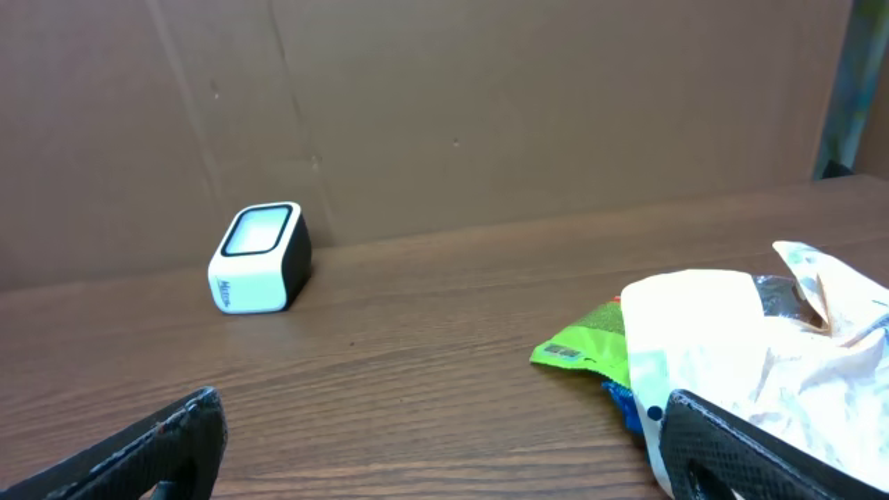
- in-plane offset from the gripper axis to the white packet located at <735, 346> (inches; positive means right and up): [6.0, -2.8]
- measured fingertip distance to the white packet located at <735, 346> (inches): 8.2
